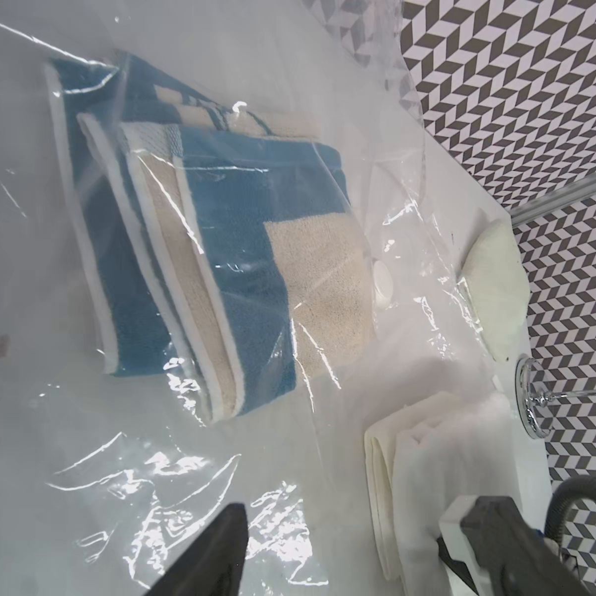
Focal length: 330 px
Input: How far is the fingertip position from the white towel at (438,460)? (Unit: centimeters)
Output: Roughly 24.4 cm
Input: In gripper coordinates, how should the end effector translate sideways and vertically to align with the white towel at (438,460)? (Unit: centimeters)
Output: 9.2 cm right / 16.6 cm down
